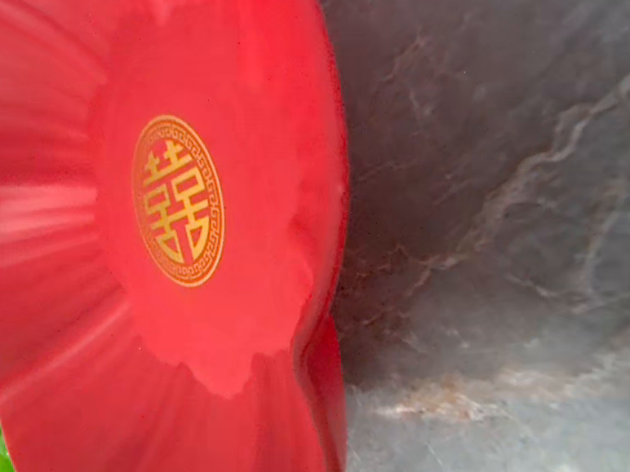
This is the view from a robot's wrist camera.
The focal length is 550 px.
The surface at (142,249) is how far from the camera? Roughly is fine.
227 mm
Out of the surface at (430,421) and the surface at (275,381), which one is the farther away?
The surface at (275,381)
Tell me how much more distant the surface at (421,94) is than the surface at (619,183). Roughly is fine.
23 mm
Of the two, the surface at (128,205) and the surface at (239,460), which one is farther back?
The surface at (128,205)
